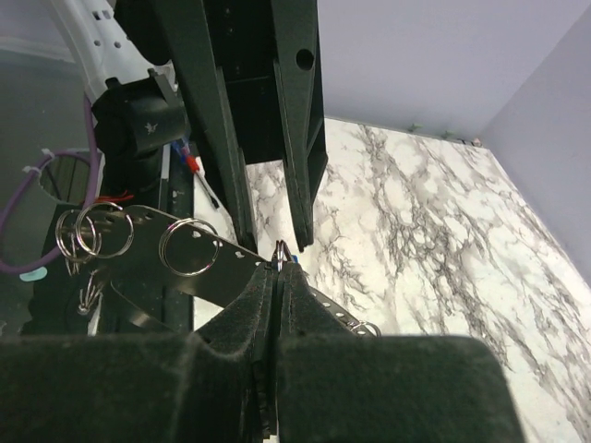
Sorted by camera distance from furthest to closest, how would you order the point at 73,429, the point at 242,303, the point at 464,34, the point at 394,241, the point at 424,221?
the point at 464,34, the point at 424,221, the point at 394,241, the point at 242,303, the point at 73,429

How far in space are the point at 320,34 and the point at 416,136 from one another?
310 millimetres

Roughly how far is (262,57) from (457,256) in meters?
0.53

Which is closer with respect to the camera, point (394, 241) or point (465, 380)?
point (465, 380)

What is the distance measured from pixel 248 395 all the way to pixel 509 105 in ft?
3.30

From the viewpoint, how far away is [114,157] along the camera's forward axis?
1.306ft

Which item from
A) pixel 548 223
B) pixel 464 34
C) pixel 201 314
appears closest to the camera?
pixel 201 314

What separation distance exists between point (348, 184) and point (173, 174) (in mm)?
287

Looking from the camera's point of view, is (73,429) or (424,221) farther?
(424,221)

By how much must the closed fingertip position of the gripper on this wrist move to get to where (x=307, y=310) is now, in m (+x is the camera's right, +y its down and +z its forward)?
(0.008, 0.002, -0.058)

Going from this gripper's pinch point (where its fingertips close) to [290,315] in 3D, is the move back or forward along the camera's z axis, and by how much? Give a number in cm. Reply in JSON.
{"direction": "back", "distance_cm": 6.1}

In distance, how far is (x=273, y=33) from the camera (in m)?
0.16

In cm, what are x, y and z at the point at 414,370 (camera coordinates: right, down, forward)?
(1.0, 1.2, 3.1)

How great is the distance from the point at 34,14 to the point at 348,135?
21.97 inches

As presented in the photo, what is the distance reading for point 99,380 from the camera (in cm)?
3.1

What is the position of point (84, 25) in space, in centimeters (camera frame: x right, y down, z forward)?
(-20.6, -19.1, 34.4)

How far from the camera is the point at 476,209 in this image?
70.8cm

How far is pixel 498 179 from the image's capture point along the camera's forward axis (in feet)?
2.66

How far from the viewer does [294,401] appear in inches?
1.16

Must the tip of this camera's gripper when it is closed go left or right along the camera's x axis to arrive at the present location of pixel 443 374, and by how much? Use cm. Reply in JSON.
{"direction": "right", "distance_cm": 1.8}

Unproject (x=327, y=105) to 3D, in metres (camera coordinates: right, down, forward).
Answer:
(0.063, -0.257, 0.786)

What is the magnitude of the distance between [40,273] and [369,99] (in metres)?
0.68

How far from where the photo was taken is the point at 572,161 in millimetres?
722

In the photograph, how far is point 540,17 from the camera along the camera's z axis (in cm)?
70.9

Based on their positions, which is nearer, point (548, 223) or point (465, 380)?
point (465, 380)

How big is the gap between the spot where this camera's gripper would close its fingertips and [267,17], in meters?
0.11

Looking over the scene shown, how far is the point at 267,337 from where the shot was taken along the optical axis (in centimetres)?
7.5
